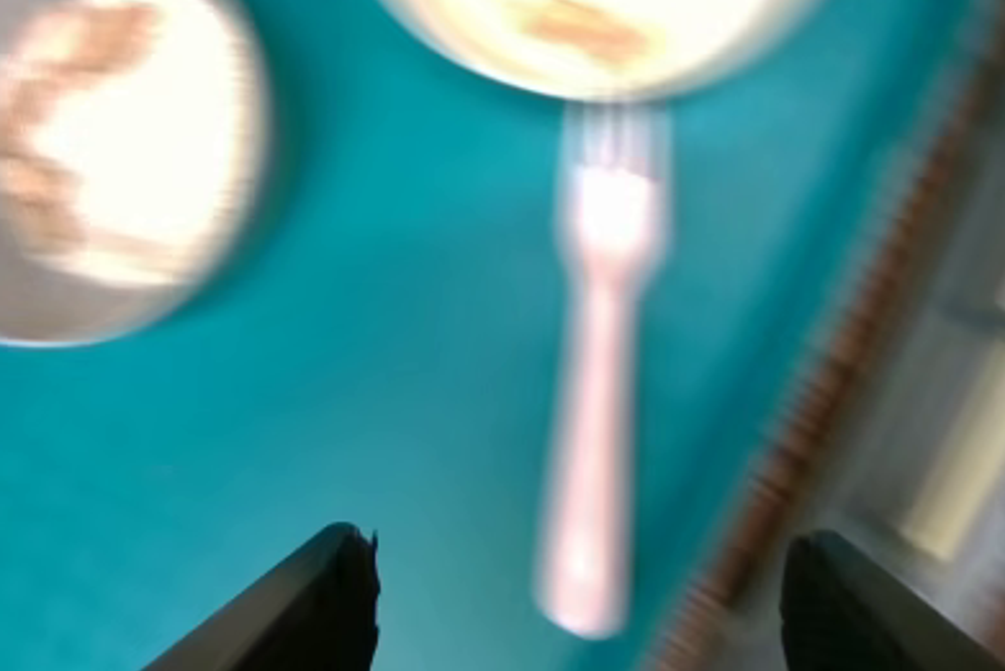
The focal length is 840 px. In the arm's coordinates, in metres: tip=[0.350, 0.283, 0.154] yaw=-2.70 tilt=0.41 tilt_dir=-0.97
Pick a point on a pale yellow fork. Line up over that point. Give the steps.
Pale yellow fork: pixel (597, 425)
Going straight down, the gripper lands at: (613, 374)
Offset right in the picture ≈ -0.004 m
Offset up in the picture ≈ -0.016 m
Picture right, in the arm's axes = (cos(yaw), sin(yaw)) = (cos(-2.70), sin(-2.70)) = (-0.904, -0.427)
Picture up, in the arm's axes = (-sin(yaw), cos(yaw)) = (0.427, -0.904)
Move = offset right * picture right + offset up * picture up = -0.004 * (-0.904, -0.427) + (-0.016) * (0.427, -0.904) = (-0.003, 0.016) m
Goal = tip + move = (0.350, 0.283) + (-0.003, 0.016) = (0.347, 0.299) m
Length of the move = sqrt((-0.003)^2 + 0.016^2) = 0.016 m
Lined up before the move (within 0.02 m)? 0.016 < 0.02, so yes
